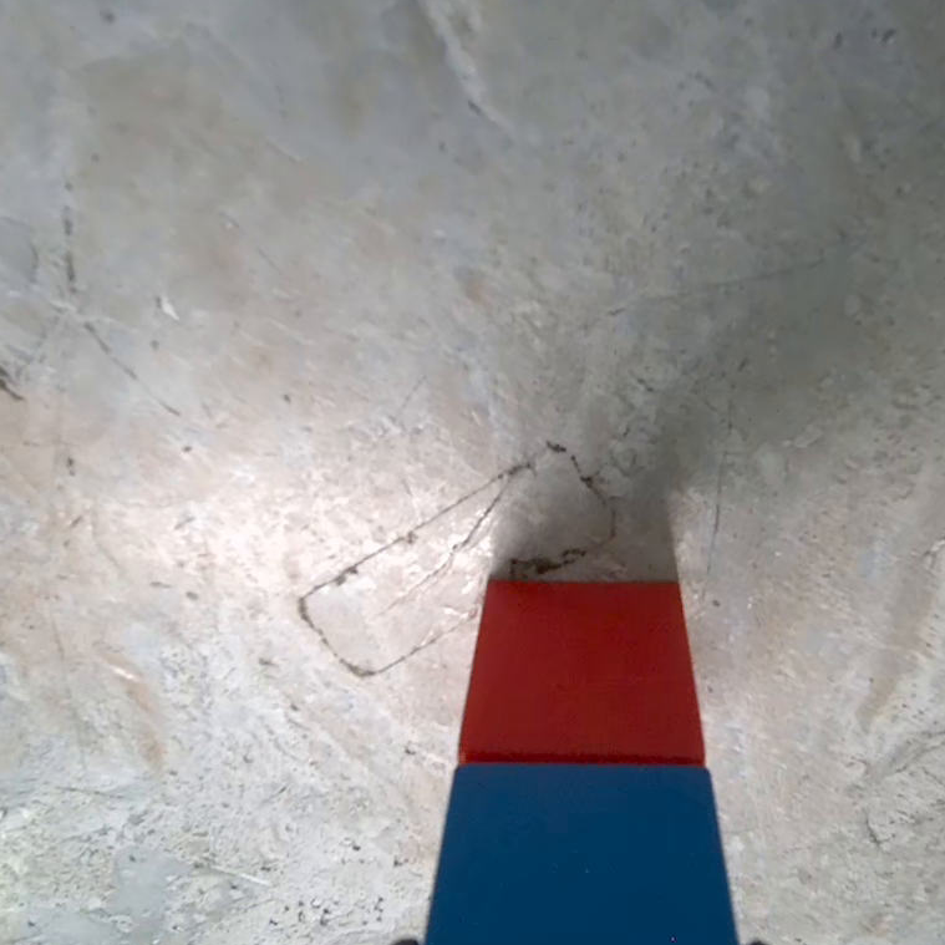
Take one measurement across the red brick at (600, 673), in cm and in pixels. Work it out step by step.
True span ≈ 3.1 cm
Opposite edges: (472, 671), (694, 675)
Apparent span = √((694 - 472)² + (675 - 671)²) = 222 px
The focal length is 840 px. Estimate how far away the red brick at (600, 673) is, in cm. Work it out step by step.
Depth = focal length × true span / apparent span = 840 × 3.1 / 222 = 11.7 cm
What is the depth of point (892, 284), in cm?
11.8
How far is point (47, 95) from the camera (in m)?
0.108
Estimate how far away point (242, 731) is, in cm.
15.4
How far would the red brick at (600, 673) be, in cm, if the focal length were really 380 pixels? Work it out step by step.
Depth = focal length × true span / apparent span = 380 × 3.1 / 222 = 5.3 cm
